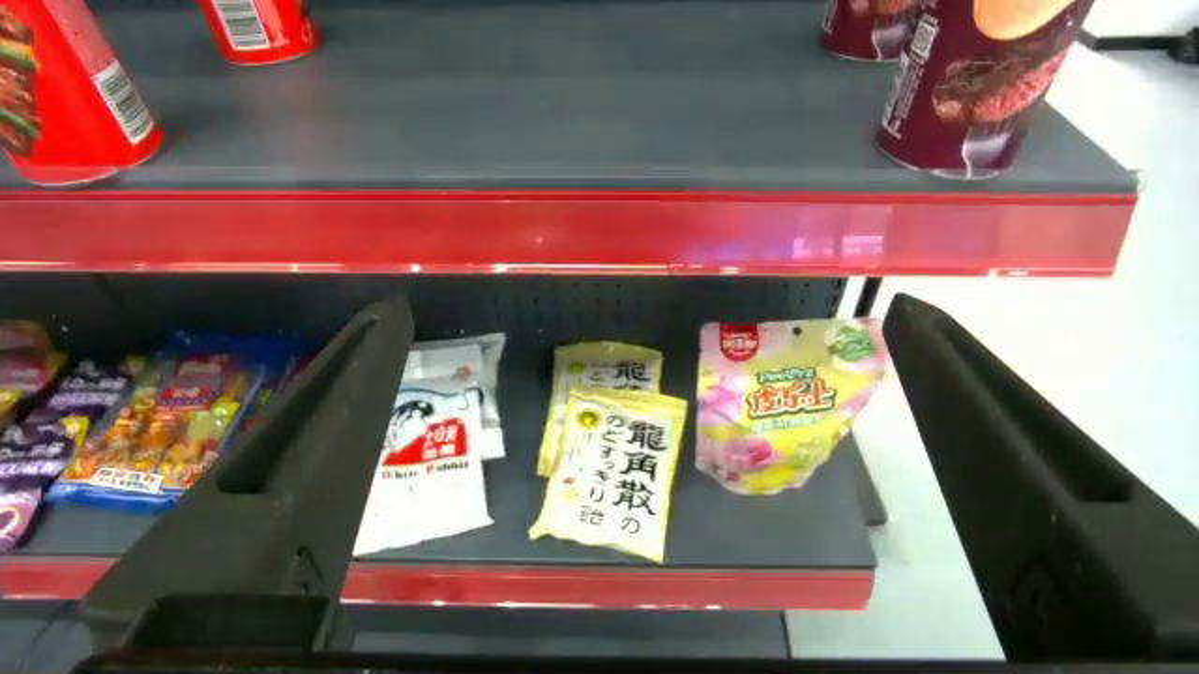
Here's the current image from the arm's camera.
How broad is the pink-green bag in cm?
approximately 15.8 cm
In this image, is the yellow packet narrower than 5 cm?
nope
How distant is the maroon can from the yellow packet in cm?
approximately 48.1 cm
